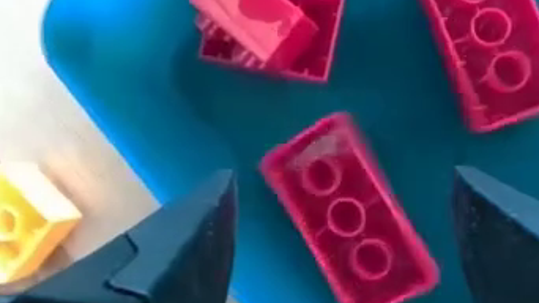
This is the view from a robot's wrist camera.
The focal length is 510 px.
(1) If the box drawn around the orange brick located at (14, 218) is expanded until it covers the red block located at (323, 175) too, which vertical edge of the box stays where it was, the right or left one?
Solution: left
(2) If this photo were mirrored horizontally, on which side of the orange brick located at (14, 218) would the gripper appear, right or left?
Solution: left
